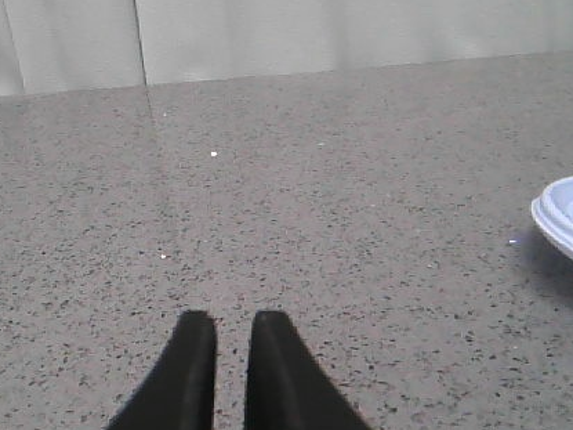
### Camera distance of point (198, 253)? (Unit: m) Digits only.
0.337

### Depth of point (405, 282) from the viewer? (Unit: m) Digits only.
0.302

### Given point (234, 199) and point (457, 332), return the one farther from the camera.
point (234, 199)

### For this image, determine the depth of point (565, 190). (Unit: m) Digits only.
0.310

